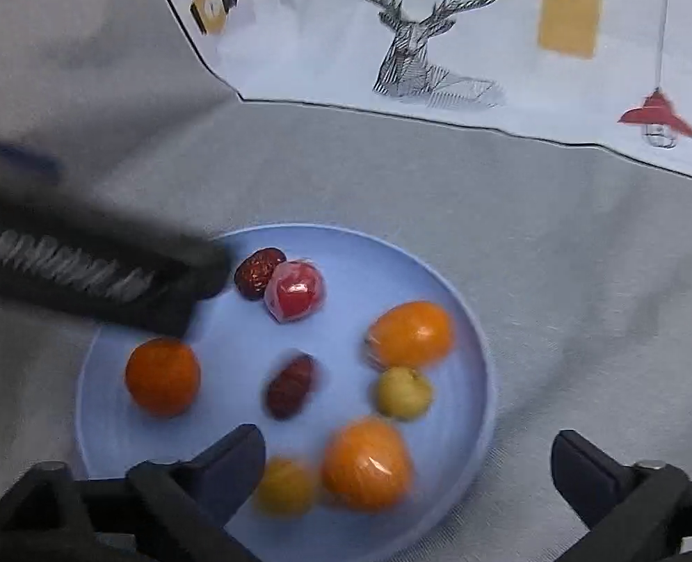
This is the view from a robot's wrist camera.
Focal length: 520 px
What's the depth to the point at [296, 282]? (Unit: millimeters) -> 274 mm
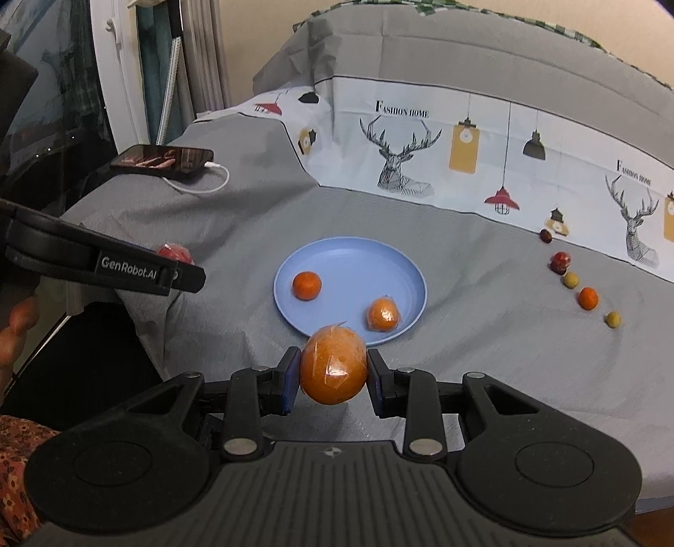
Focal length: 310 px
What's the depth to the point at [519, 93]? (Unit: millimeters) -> 543 mm
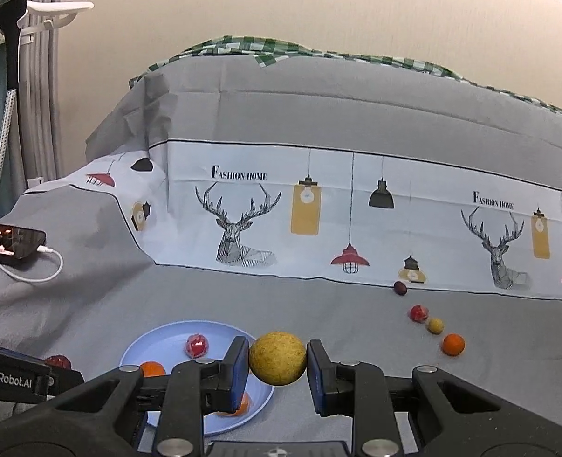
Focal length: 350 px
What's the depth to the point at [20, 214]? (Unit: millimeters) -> 472 mm
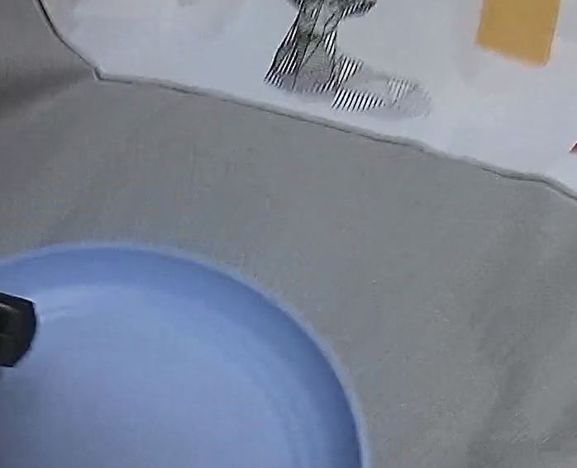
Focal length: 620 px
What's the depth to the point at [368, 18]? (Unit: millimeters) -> 491 mm
